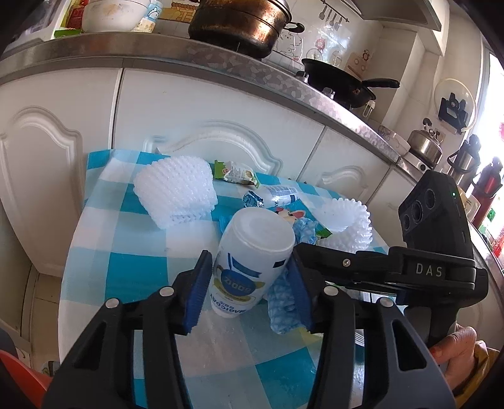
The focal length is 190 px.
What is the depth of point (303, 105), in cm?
31.5
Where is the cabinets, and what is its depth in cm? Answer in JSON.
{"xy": [195, 113], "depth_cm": 28.8}
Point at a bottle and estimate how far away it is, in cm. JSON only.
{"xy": [252, 264], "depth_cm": 9.8}
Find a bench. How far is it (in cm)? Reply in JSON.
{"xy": [132, 270], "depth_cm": 14.1}
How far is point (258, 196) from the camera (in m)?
0.256
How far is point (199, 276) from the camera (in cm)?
9.1
